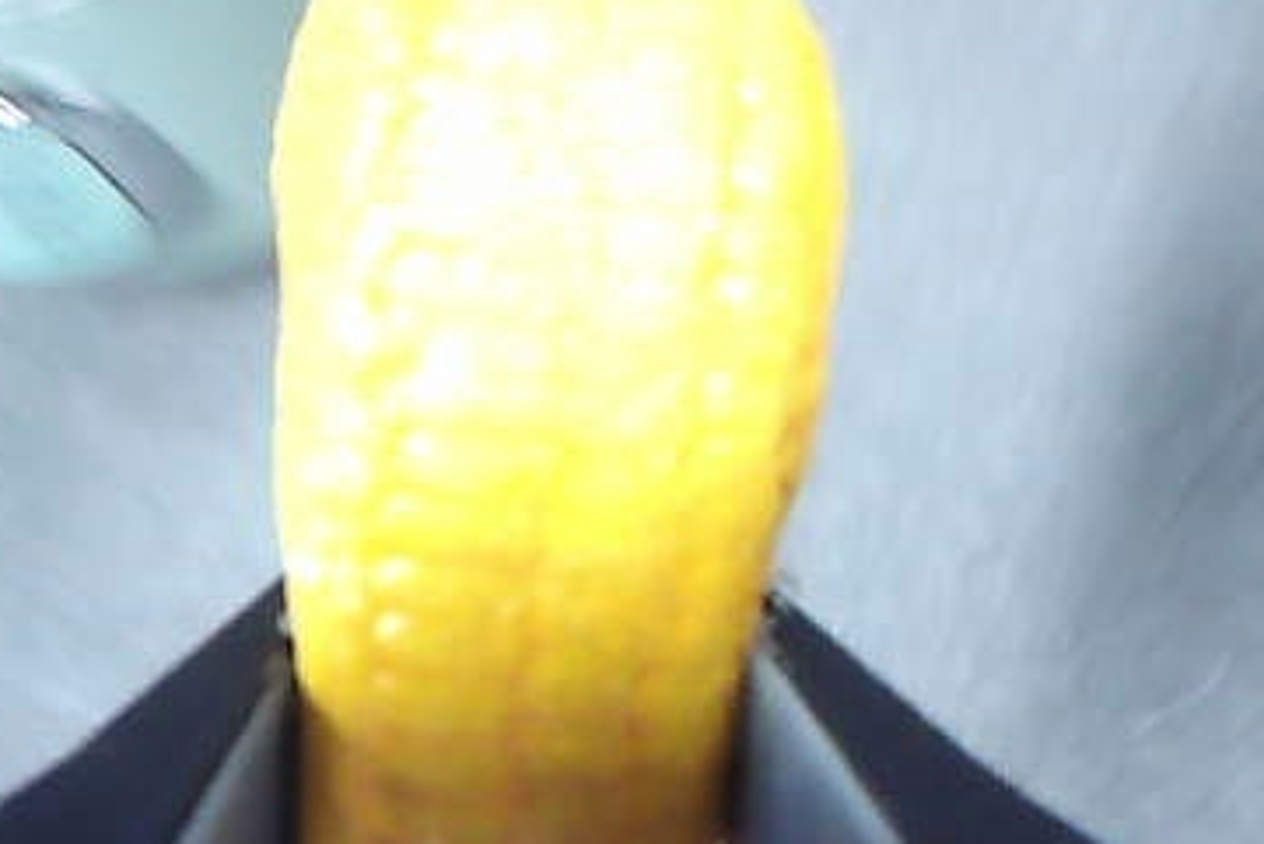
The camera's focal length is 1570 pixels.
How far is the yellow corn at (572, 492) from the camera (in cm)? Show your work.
True span ≈ 3.4 cm
Opposite edges: (277, 491), (788, 493)
Apparent span = √((788 − 277)² + (493 − 491)²) = 511 px
Depth = focal length × true span ÷ apparent span = 1570 × 3.4 ÷ 511 = 10.4 cm
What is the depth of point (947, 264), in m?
0.360
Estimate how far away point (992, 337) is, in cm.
35.3
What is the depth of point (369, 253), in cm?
9.8
